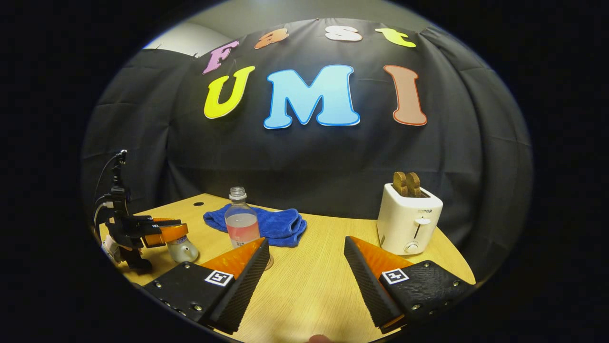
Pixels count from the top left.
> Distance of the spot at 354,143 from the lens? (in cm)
48.3cm
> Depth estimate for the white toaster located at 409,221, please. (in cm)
24.2cm
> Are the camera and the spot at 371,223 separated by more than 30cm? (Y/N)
Y
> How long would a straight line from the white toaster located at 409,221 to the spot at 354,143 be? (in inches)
13.2in
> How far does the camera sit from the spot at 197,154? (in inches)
28.6in
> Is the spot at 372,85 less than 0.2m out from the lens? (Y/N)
N
